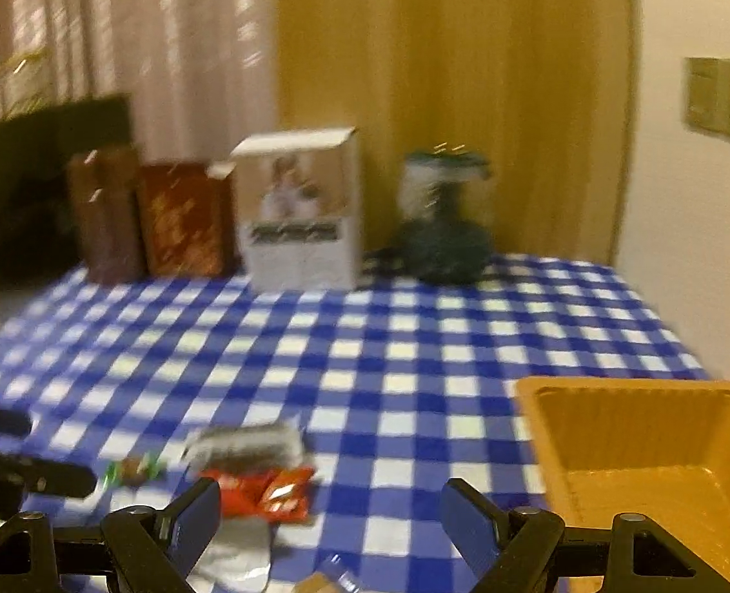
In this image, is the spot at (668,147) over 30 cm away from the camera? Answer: Yes
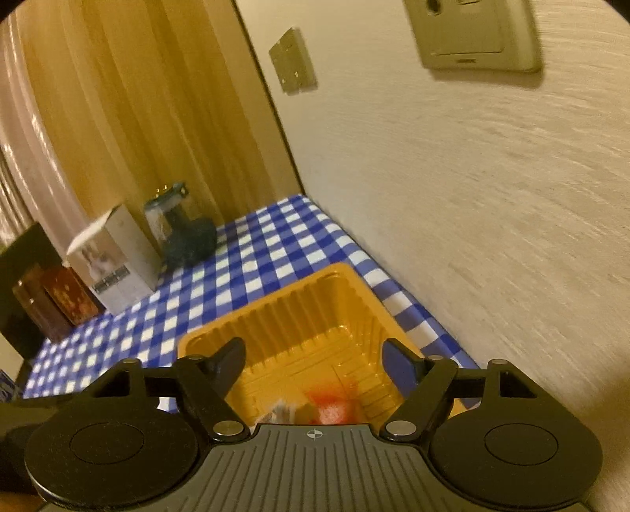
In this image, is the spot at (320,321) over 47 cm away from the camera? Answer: No
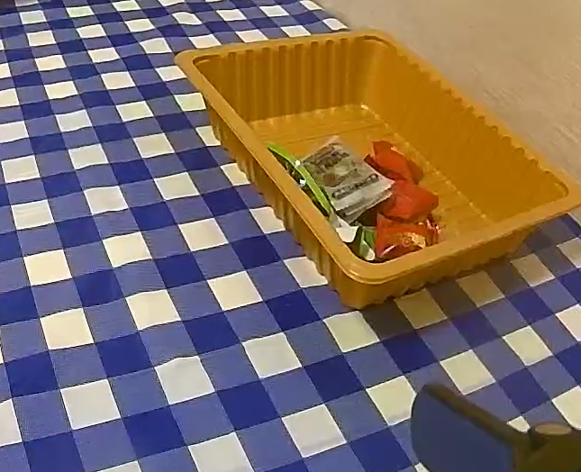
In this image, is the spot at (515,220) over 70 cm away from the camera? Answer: No
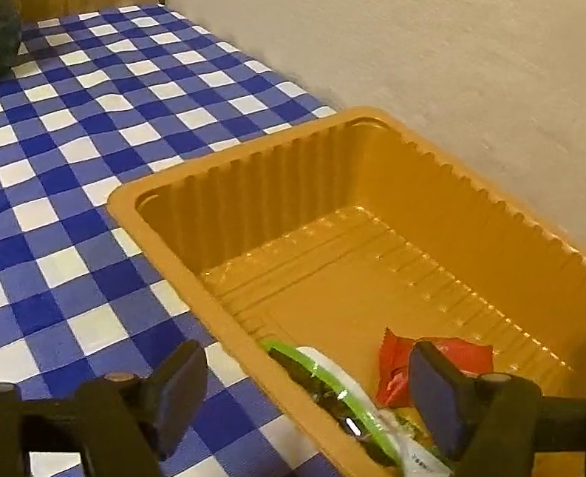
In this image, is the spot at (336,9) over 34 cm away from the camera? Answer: Yes
